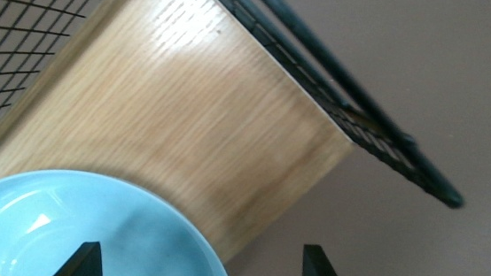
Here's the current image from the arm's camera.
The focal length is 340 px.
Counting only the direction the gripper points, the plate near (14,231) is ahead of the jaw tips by 3 centimeters.
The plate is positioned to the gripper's left.
